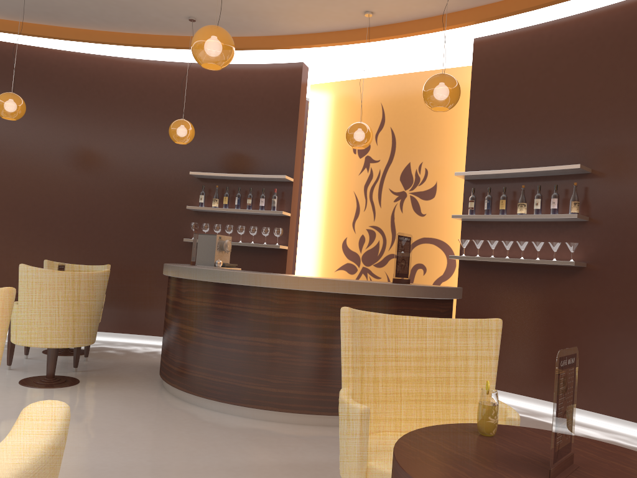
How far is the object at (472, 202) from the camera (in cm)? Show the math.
Edges: (472, 187), (471, 215)
Actual size ≈ 28.2 cm
Apparent size = √((472 - 471)² + (215 - 187)²) = 28 px
Focal length ≈ 550 px
Depth = focal length · actual size / apparent size = 550 · 28.2 / 28 = 553.9 cm
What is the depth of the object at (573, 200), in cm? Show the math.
Edges: (575, 182), (573, 214)
Actual size ≈ 29.0 cm
Apparent size = √((575 - 573)² + (214 - 182)²) = 32 px
Depth = focal length · actual size / apparent size = 550 · 29.0 / 32 = 498.4 cm
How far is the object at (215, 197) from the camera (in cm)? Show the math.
Edges: (217, 185), (215, 207)
Actual size ≈ 28.8 cm
Apparent size = √((217 - 215)² + (207 - 185)²) = 22 px
Depth = focal length · actual size / apparent size = 550 · 28.8 / 22 = 720.0 cm
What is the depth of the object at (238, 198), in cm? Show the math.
Edges: (239, 187), (237, 209)
Actual size ≈ 27.9 cm
Apparent size = √((239 - 237)² + (209 - 187)²) = 22 px
Depth = focal length · actual size / apparent size = 550 · 27.9 / 22 = 697.5 cm
